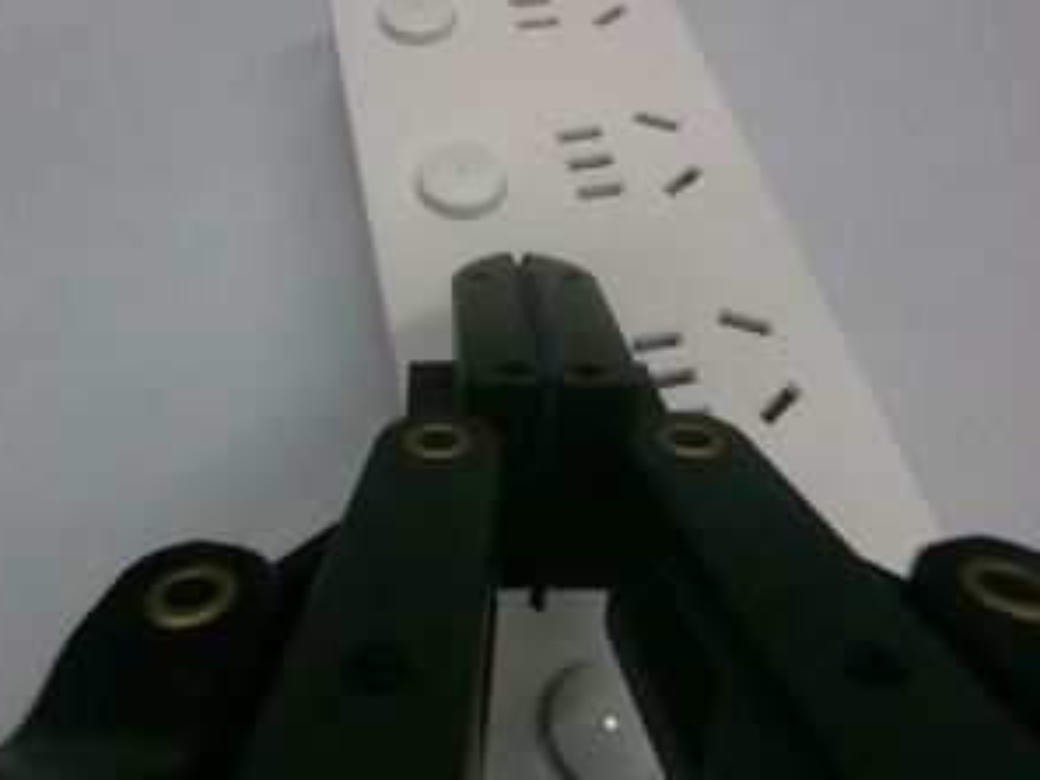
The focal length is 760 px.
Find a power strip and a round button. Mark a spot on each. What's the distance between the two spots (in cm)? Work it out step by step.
Power strip: at (551, 141), depth ~ 13.4 cm
Round button: at (418, 12), depth ~ 14.5 cm
Gap in the image plane ~ 3.7 cm
Depth gap = 14.5 - 13.4 = 1.1 cm
Total distance = sqrt(gap in the image plane**2 + depth gap**2) = sqrt(3.7**2 + 1.1**2) = 3.9 cm
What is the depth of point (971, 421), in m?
0.14
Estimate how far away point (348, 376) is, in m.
0.14
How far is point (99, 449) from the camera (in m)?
0.14
